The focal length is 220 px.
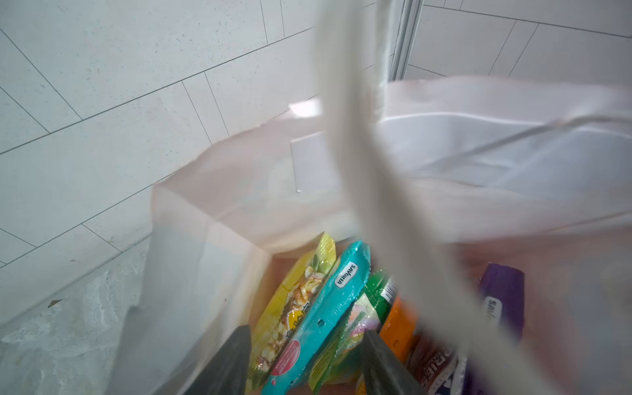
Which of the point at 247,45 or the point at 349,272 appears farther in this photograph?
the point at 247,45

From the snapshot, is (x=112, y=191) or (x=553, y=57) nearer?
(x=112, y=191)

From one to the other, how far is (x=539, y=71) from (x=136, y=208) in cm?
83.4

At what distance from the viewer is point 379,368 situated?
7.2 cm

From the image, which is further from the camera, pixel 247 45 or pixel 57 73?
pixel 247 45

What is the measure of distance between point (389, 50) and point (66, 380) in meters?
0.869

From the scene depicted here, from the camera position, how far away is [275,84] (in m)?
0.446

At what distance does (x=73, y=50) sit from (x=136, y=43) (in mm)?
65

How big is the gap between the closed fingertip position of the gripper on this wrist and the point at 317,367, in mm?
113

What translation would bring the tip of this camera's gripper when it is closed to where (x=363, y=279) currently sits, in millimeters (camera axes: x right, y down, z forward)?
(51, 6, 96)

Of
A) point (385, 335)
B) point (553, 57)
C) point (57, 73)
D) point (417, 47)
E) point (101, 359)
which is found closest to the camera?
point (385, 335)

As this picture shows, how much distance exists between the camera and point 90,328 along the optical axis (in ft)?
1.073

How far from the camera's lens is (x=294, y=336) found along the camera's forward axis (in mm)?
191

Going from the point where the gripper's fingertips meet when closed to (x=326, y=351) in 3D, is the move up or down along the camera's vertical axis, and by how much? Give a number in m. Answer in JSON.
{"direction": "down", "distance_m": 0.059}

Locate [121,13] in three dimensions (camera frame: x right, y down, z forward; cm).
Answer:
(-22.0, -22.0, 26.4)

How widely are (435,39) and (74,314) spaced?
0.908 m

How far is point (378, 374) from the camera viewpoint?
7.3 centimetres

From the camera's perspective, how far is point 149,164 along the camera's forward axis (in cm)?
37.4

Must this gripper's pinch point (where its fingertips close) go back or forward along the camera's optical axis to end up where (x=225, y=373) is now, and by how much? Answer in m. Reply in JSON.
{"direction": "back", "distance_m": 0.029}

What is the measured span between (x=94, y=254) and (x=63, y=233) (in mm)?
62

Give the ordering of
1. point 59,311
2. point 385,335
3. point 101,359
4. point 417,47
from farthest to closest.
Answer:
point 417,47 → point 59,311 → point 101,359 → point 385,335

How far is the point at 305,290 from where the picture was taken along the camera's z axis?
0.204 m

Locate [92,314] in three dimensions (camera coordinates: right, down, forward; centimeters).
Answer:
(-32.9, 15.0, 33.9)

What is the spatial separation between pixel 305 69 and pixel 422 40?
35.1 centimetres

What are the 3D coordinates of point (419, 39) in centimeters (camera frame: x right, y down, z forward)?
(30.0, -41.9, 58.2)

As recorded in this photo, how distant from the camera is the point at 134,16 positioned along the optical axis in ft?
0.894

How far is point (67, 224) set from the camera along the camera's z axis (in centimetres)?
34.3
